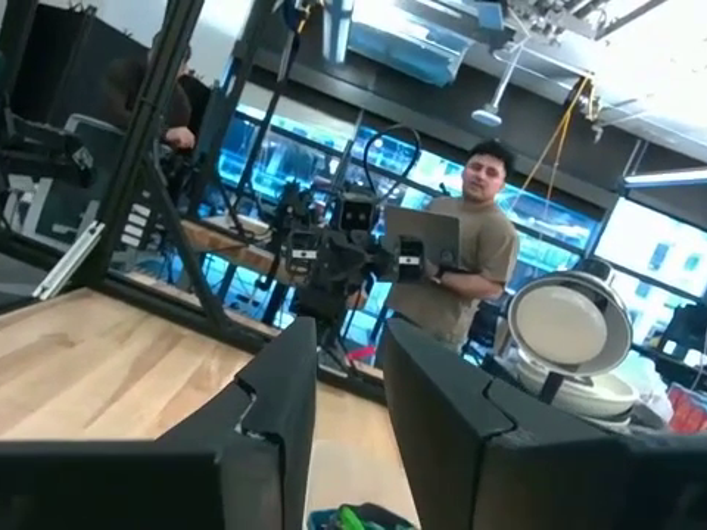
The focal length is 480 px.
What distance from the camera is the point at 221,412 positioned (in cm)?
6.2

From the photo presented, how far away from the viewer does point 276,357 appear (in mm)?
81

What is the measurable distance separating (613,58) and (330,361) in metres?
3.95

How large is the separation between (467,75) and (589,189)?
61.10 inches

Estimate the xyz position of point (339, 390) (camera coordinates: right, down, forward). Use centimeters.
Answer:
(-2.4, 20.1, 76.7)

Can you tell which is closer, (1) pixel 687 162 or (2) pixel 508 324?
(2) pixel 508 324

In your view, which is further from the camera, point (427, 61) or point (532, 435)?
point (427, 61)

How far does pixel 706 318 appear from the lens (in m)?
4.02

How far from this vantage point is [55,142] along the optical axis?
0.74 m

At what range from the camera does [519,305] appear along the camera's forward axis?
0.57 m

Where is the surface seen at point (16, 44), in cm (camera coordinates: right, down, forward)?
(-226.4, -148.2, 300.9)

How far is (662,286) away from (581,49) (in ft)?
7.66

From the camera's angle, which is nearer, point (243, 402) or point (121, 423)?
point (243, 402)

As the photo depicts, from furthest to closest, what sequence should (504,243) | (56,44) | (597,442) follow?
(56,44) → (504,243) → (597,442)

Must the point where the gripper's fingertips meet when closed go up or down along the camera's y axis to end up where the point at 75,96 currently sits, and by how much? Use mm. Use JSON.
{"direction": "up", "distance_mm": 1153}

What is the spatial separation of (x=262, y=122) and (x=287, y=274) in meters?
3.83

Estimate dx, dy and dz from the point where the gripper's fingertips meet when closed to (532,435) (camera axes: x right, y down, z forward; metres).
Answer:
(0.021, 0.003, -0.048)

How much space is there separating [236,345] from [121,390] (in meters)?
0.27

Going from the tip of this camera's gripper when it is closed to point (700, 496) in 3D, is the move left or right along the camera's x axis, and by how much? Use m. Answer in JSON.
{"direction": "right", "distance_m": 0.025}

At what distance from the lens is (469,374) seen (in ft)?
0.26

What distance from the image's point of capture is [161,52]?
2.290ft

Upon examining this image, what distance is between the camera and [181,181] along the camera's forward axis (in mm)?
2142

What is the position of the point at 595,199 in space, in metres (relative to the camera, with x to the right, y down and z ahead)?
(2.237, -0.610, 4.628)

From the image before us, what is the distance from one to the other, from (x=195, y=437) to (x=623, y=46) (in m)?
4.35

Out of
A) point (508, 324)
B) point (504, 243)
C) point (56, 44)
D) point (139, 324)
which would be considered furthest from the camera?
point (56, 44)

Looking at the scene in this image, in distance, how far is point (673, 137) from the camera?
4.38m

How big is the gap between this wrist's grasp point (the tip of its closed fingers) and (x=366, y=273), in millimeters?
525
